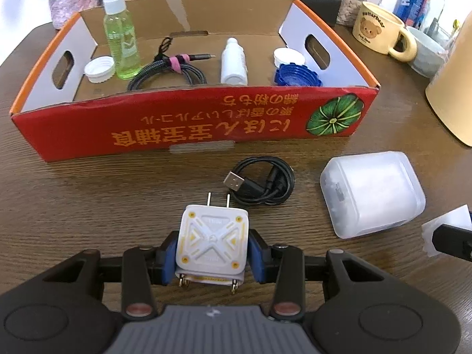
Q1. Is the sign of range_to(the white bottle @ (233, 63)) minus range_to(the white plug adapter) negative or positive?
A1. Positive.

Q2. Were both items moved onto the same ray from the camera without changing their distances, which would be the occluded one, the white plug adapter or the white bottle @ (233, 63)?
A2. The white bottle.

